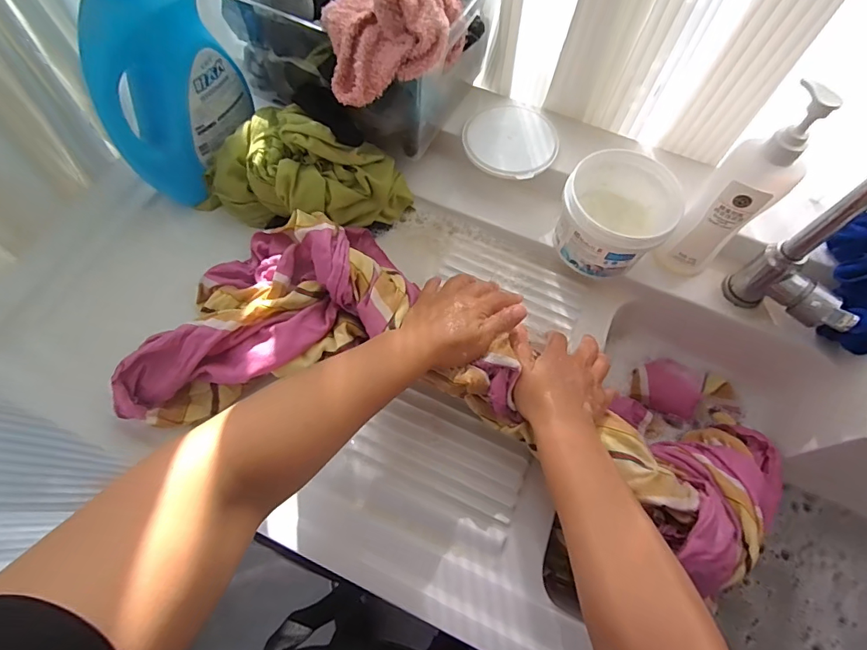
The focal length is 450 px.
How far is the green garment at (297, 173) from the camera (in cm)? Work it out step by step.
Edge pixels: (208, 187), (408, 187)
Physical size ≈ 25.1 cm
Apparent size = 408 − 208 = 200 px
Distance = focal length × physical size / apparent size = 450 × 25.1 / 200 = 56.5 cm
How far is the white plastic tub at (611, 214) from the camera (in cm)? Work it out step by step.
Edge pixels: (560, 212), (684, 211)
Physical size ≈ 15.1 cm
Apparent size = √((684 − 560)² + (212 − 211)²) = 124 px
Distance = focal length × physical size / apparent size = 450 × 15.1 / 124 = 54.8 cm
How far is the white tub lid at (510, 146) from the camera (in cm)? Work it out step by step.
Edge pixels: (461, 141), (559, 141)
Physical size ≈ 13.2 cm
Apparent size = 559 − 461 = 98 px
Distance = focal length × physical size / apparent size = 450 × 13.2 / 98 = 60.6 cm
